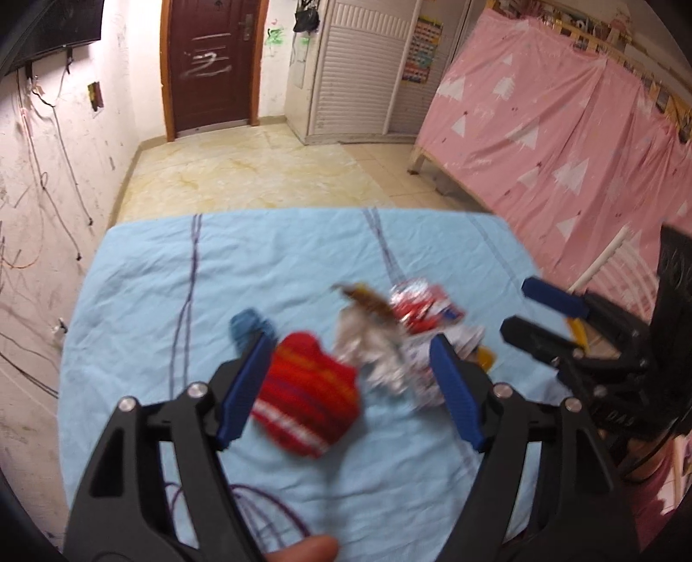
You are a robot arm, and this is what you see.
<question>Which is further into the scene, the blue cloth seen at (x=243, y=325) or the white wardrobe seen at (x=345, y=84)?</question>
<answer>white wardrobe</answer>
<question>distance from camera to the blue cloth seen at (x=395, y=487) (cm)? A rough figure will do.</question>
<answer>14</answer>
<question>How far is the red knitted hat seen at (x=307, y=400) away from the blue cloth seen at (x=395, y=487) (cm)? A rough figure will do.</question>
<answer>9</answer>
